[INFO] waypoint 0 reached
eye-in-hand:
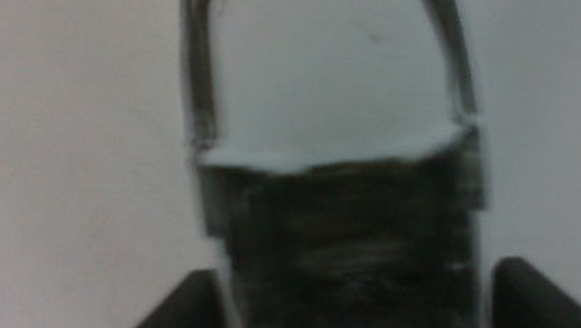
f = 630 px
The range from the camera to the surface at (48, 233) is 13.8 centimeters.
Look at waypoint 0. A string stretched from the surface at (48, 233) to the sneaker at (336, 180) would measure 7.8 centimeters.
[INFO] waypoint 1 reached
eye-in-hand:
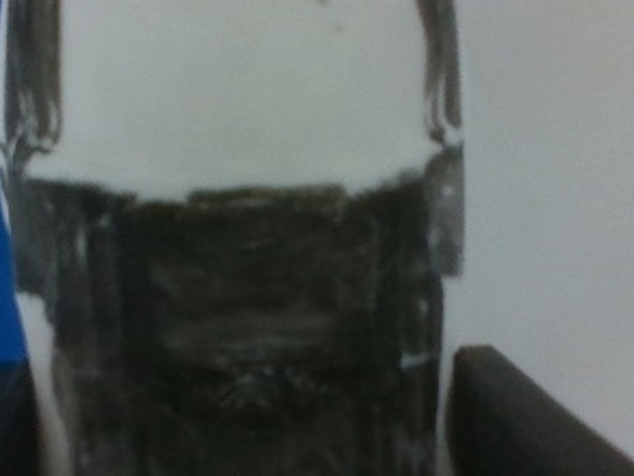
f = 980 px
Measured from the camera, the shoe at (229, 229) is 9.2 centimeters away.
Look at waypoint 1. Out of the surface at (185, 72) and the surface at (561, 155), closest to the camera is the surface at (185, 72).
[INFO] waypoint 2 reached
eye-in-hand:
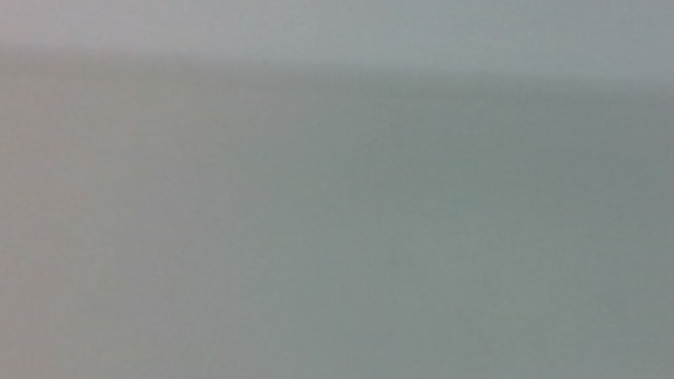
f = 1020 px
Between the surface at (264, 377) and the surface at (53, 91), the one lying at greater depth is the surface at (53, 91).
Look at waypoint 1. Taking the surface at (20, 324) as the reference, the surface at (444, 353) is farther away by 3.6 centimeters.
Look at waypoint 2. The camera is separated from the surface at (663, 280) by 51.0 centimeters.
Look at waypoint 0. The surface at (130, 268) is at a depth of 13.9 centimeters.
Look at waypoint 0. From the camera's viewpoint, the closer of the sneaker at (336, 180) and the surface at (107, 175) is the sneaker at (336, 180).
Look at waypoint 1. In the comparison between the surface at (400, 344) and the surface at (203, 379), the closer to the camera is the surface at (203, 379).
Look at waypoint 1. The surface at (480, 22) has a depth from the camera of 20.3 centimeters.
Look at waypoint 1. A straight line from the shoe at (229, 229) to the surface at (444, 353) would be 15.6 centimeters long.
